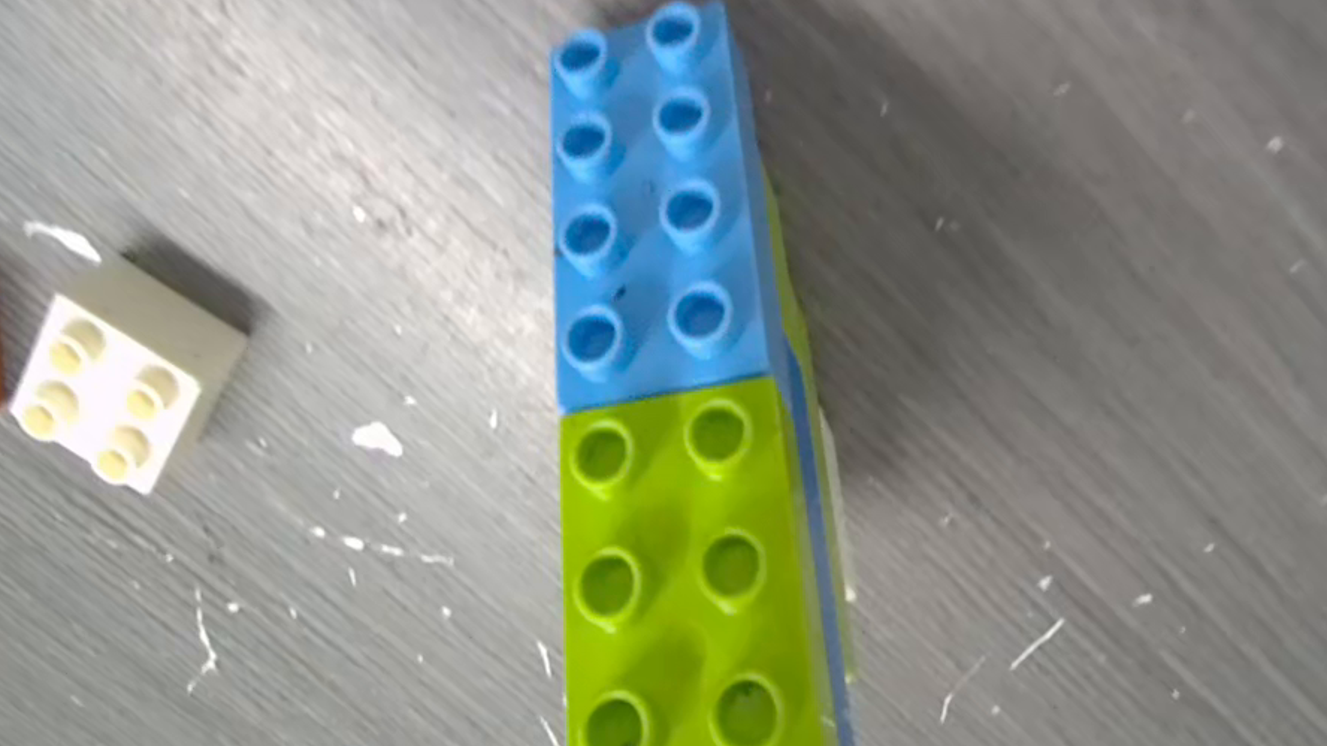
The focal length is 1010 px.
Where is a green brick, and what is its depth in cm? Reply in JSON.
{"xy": [697, 689], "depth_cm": 11.7}
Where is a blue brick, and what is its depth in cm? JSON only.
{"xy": [658, 196], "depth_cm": 14.8}
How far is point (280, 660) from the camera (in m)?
0.25
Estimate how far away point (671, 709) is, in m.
0.12
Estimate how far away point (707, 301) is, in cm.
13.8
